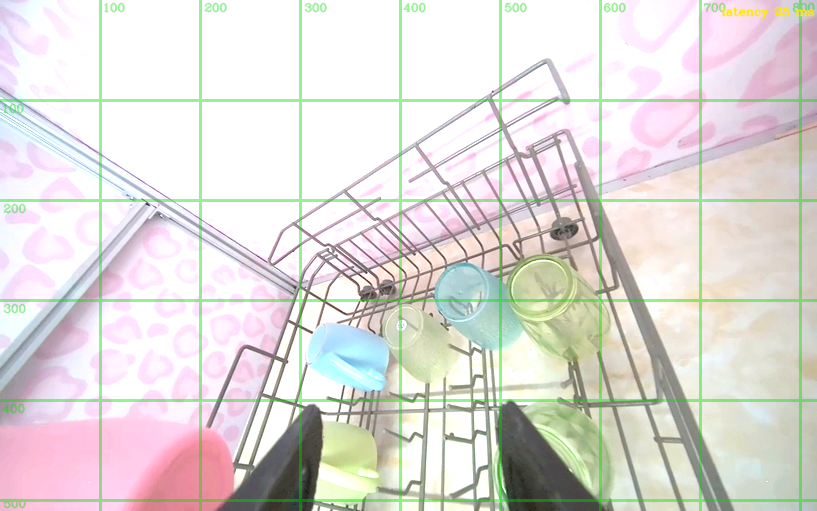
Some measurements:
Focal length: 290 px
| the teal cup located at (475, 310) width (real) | 64 mm |
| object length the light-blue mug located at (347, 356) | 121 mm |
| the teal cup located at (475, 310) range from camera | 273 mm |
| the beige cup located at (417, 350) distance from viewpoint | 333 mm |
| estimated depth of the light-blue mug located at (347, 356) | 405 mm |
